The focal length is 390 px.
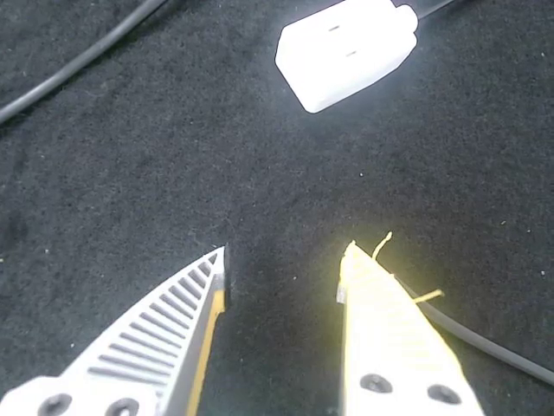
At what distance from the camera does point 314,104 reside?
157mm

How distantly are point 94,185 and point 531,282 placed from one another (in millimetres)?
175

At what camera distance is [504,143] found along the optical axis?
17.0 centimetres

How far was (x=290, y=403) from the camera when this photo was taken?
0.139 m

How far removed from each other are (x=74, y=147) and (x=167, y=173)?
0.120 ft

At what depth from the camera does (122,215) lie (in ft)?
0.485

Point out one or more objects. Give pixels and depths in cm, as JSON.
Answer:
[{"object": "white outlet socket", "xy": [346, 52], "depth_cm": 14.8}]

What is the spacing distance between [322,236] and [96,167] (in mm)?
90

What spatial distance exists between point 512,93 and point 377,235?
0.093m

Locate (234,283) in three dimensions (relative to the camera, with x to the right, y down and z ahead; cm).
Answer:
(-1.2, 3.0, 14.5)

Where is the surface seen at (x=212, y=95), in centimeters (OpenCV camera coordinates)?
(-2.2, -4.4, 16.1)

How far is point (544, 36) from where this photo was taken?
186 millimetres

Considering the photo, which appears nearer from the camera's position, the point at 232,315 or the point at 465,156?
the point at 232,315

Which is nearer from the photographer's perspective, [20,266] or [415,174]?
[20,266]

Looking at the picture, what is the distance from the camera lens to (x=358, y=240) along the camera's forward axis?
0.153m

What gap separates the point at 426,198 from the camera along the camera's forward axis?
16.0 cm

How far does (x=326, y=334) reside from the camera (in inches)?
5.69
